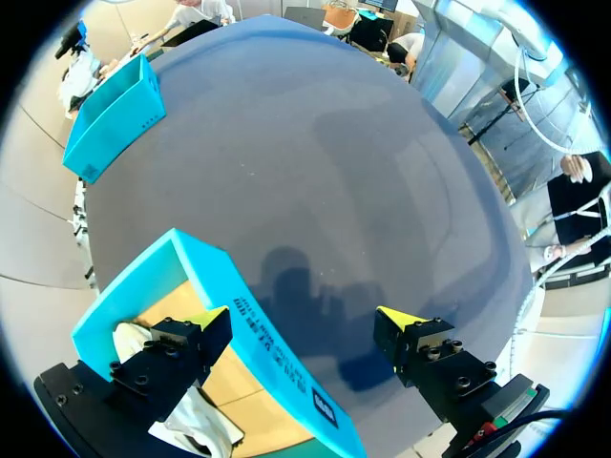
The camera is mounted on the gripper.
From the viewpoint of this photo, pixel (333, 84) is 39.5 centimetres away.
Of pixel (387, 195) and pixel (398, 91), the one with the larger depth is pixel (398, 91).
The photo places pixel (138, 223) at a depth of 29.9 centimetres.
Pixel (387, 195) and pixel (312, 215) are 13.8 centimetres apart.
